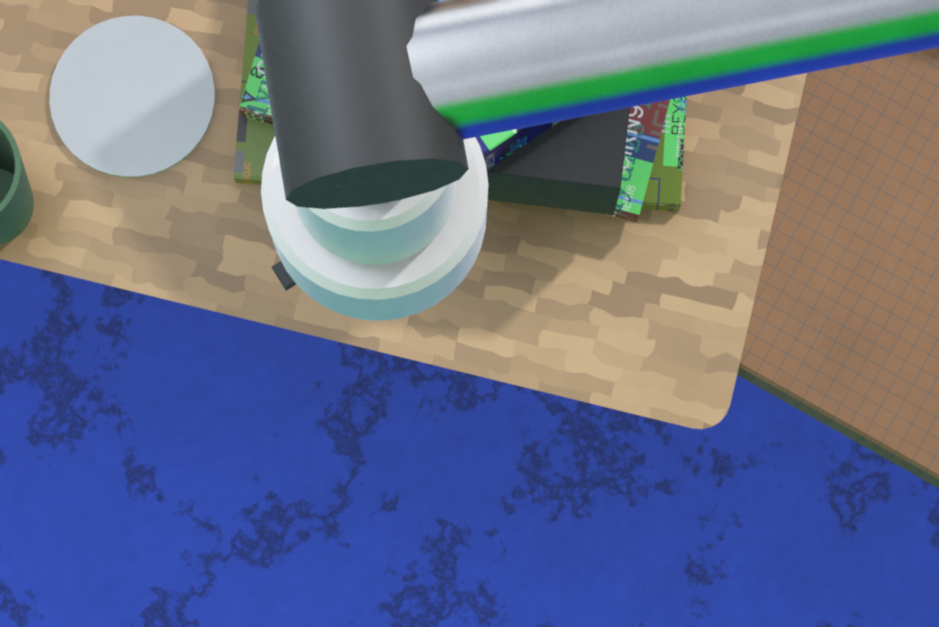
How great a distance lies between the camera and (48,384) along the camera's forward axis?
208.3cm

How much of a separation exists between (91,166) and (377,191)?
636 millimetres

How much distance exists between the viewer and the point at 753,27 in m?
0.72

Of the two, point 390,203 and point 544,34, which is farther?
point 390,203

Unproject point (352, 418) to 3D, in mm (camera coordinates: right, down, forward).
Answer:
(-98, 89, 2077)

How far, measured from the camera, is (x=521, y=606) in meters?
2.05

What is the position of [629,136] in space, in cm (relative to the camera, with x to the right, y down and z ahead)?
(8.6, -9.5, 133.4)

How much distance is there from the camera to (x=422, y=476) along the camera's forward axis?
2069mm

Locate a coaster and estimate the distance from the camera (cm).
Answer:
(132, 96), 136.6 cm

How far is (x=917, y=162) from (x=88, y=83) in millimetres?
460

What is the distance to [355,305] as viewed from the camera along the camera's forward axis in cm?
89.0

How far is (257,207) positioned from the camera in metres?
1.36

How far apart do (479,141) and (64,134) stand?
0.879 feet

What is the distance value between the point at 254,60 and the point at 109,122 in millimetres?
90

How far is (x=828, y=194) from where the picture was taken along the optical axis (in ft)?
4.46

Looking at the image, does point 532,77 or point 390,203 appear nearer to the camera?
point 532,77

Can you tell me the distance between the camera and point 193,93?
1366 mm

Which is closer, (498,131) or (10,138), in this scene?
(498,131)
